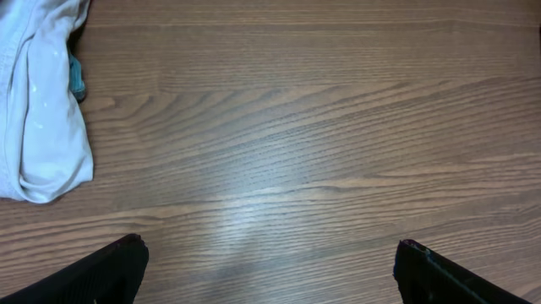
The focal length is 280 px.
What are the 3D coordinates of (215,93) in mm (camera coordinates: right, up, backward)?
(-65, 69, -318)

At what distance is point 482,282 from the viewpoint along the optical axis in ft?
0.208

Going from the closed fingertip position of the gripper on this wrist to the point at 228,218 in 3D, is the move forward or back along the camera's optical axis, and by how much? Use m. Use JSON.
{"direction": "forward", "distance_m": 0.192}

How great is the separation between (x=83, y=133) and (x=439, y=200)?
40.5 centimetres

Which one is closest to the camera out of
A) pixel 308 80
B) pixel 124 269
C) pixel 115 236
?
pixel 124 269

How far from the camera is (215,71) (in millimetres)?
325

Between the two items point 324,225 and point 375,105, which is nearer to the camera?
point 324,225

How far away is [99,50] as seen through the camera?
0.302 meters

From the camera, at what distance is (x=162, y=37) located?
322 millimetres

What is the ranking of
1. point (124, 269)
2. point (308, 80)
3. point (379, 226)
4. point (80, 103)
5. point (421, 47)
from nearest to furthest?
point (124, 269) → point (80, 103) → point (379, 226) → point (308, 80) → point (421, 47)

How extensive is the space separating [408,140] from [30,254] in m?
0.426

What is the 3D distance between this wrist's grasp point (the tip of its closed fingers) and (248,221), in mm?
201

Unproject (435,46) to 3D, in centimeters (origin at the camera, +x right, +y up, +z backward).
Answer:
(24.7, 16.1, -41.0)

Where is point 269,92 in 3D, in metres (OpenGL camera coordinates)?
(-0.003, 0.073, -0.333)

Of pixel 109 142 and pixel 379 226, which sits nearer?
pixel 109 142

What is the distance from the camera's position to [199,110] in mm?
309

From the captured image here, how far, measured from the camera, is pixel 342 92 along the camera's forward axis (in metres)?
0.355

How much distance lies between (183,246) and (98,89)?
19.0 centimetres

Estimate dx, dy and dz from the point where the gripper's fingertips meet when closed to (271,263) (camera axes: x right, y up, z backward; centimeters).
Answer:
(0.1, -8.2, -19.0)

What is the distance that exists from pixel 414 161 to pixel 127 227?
1.120ft

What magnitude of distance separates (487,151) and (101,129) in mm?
489

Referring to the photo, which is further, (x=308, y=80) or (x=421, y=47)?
(x=421, y=47)

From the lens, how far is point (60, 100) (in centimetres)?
23.6

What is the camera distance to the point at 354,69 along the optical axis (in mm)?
368

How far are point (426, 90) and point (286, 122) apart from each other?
0.214 metres

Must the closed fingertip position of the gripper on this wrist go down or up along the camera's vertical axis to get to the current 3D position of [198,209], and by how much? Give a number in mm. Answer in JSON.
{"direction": "down", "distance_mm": 25}

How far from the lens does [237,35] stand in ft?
1.124
